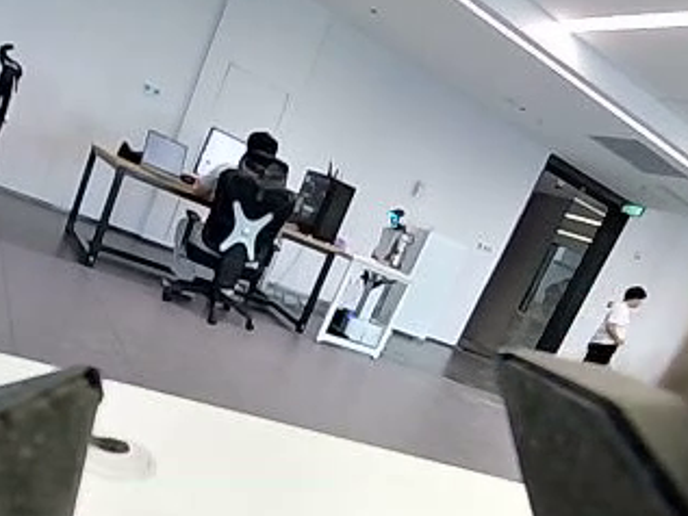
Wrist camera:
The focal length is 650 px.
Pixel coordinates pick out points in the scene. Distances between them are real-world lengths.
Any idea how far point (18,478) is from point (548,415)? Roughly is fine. The distance of point (18,478) from point (548,415) is about 6 centimetres.
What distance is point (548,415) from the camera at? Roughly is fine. From the lens, point (548,415) is about 8 centimetres away.
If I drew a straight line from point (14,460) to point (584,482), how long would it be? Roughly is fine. The vector from point (14,460) to point (584,482) has a length of 6 centimetres.
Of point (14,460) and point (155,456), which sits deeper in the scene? When point (14,460) and point (155,456) are compared by camera distance, the farther is point (155,456).
